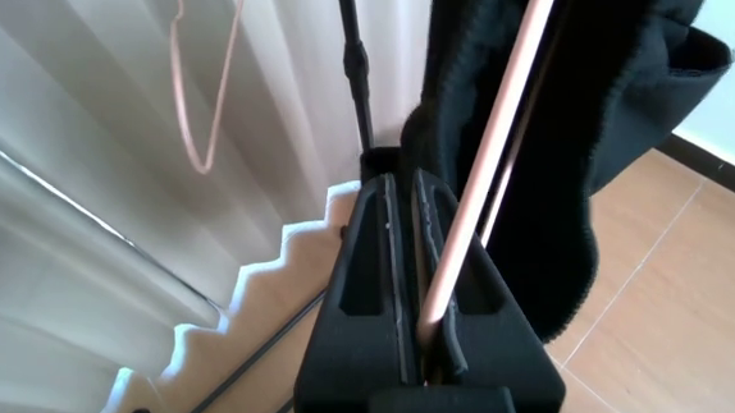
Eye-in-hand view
Between the spot at pixel <252, 161> and the spot at pixel <678, 230>, the object deeper in the scene is the spot at pixel <678, 230>.
Between the spot at pixel <67, 125> and the spot at pixel <291, 270>, the object deeper in the scene is the spot at pixel <291, 270>.
Between the spot at pixel <86, 315> and the spot at pixel <160, 380>, the object deeper in the scene is the spot at pixel <160, 380>.
